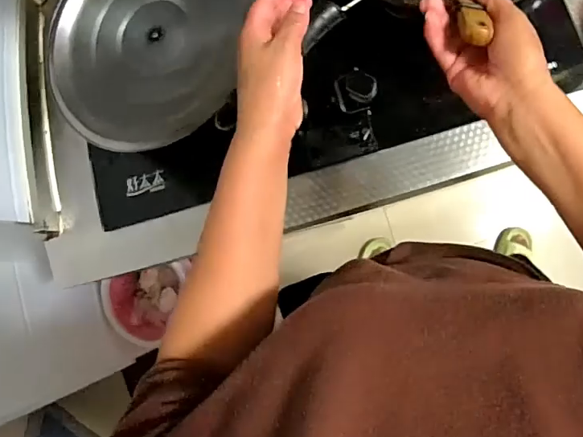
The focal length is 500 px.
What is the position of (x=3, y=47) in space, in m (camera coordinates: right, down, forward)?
(-0.477, -0.253, 0.668)

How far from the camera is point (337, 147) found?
0.638 meters

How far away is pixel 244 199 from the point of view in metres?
0.386

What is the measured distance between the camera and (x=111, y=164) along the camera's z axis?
2.239 ft

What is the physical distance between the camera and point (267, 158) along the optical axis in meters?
0.384

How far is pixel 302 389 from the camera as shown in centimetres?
26.1

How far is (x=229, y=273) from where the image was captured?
39.0cm

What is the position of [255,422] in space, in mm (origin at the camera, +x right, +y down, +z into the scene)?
(-22, 110, 252)

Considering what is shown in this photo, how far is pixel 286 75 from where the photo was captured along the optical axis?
0.378 m

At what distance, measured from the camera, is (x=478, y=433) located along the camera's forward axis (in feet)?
0.684

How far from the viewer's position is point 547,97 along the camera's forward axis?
302 mm

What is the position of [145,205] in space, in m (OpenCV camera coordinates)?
(-0.212, -0.016, 0.698)
